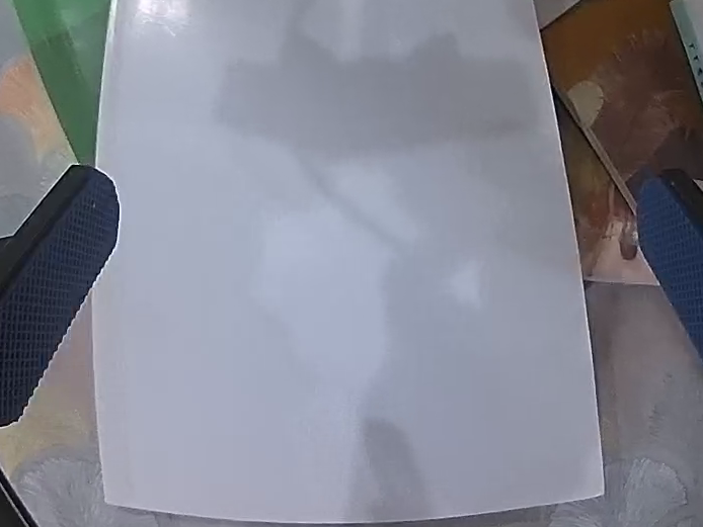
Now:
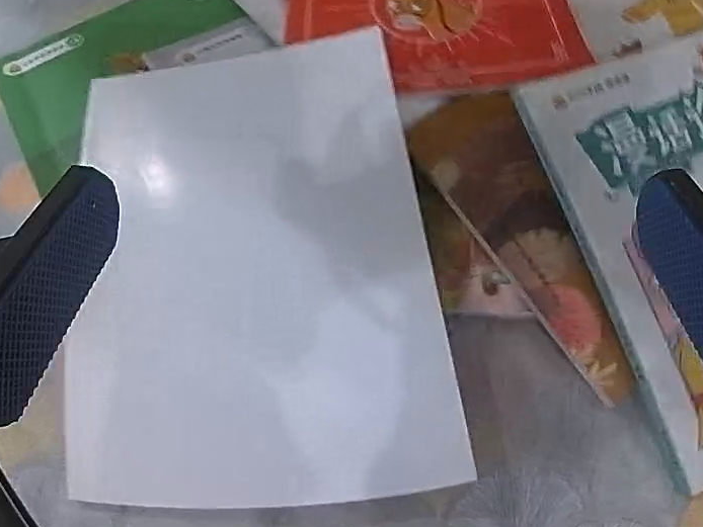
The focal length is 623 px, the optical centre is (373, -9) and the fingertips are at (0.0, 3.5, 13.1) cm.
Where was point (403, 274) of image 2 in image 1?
[522, 225]
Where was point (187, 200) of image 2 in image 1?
[240, 112]
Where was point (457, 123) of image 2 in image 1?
[599, 33]
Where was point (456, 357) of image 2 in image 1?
[594, 339]
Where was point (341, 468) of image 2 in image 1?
[438, 477]
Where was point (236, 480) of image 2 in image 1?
[302, 487]
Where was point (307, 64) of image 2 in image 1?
out of view
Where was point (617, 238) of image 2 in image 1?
out of view
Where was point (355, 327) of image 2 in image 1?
[455, 291]
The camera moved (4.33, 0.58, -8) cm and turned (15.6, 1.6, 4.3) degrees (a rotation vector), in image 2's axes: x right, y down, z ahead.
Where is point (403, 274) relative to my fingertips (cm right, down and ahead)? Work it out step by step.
In image 1: (522, 225)
Lens distortion: noticeable, but triangulation still works here
Without the rotation = (522, 225) rotated by (-15.6, -1.6, -4.3) degrees = (552, 430)
Shift in y = 430 - 274 = 156 px
Pixels from centre = 430 - (-9) = 439 px
Depth = (focal length * move down - pixels from centre * move ahead) / shift = (623 * 0.58 - 439 * (-8)) / 156 = (361.34 - (-3512)) / 156 = 3873.34 / 156 = 24.8 cm
Right of the camera ≈ 1.3 cm
Down from the camera ≈ 12.2 cm
Offset = (right, down, depth) - fingertips = (1.3, 12.2, 24.8) - (0.0, 3.5, 13.1) = (1.3, 8.7, 11.7) cm
If I closed now, would that point be between the fingertips? no
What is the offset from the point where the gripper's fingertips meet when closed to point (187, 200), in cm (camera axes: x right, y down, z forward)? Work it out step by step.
In image 1: (240, 112)
Lens distortion: too large to triangulate
Depth by eye ≈ 27.5 cm
Right of the camera ≈ -8.8 cm
Down from the camera ≈ 10.0 cm
Offset = (right, down, depth) - fingertips = (-8.8, 10.0, 27.5) - (0.0, 3.5, 13.1) = (-8.8, 6.5, 14.4) cm
If I closed now, would that point be between the fingertips? no
